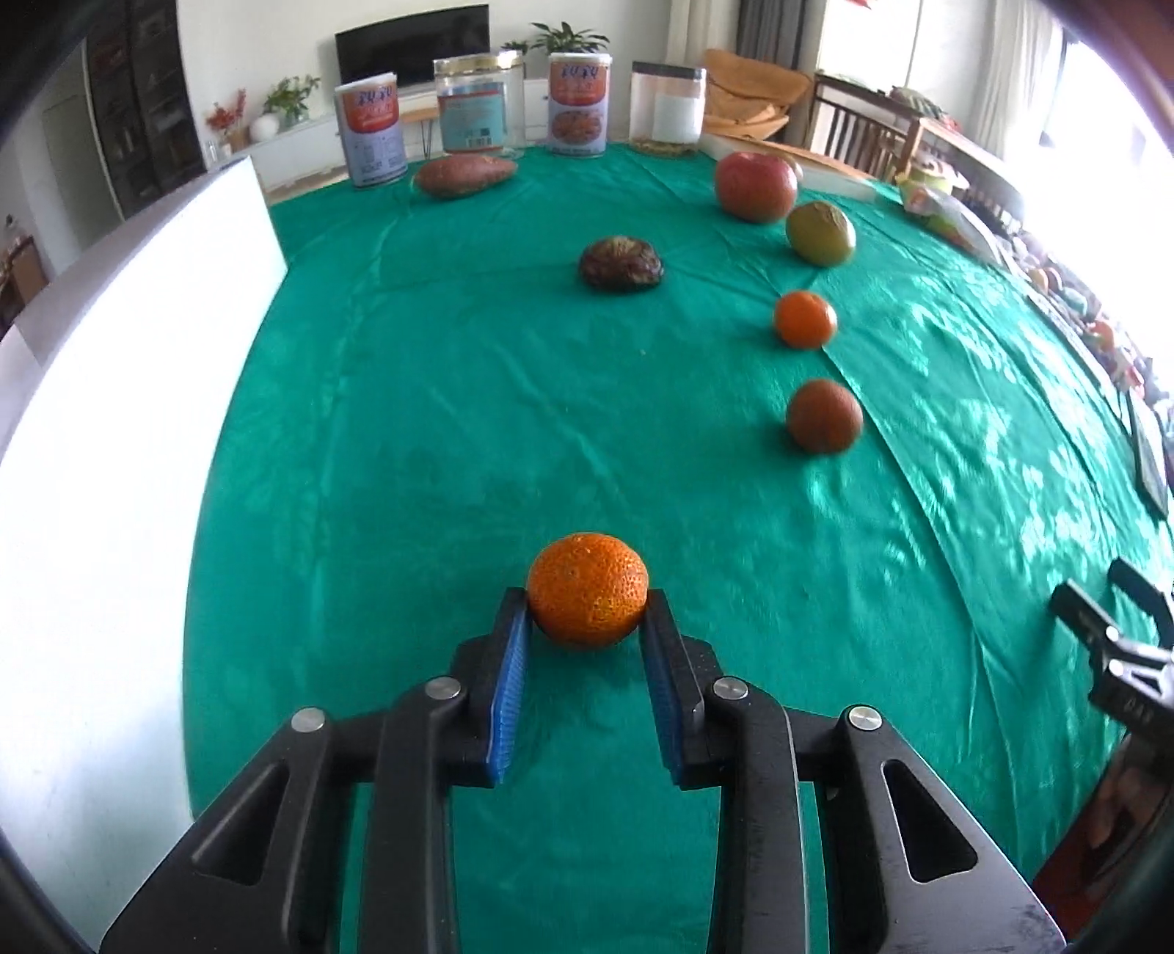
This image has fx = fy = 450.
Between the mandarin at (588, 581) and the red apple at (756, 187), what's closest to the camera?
The mandarin
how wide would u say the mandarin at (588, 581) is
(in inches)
Around 1.2 inches
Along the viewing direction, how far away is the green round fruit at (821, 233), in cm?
Around 24.3 centimeters
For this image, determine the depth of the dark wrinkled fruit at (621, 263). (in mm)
Around 213 millimeters
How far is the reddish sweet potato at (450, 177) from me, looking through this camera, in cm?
Around 28.6 centimeters
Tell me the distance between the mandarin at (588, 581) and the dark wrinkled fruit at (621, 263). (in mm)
Around 176 millimeters
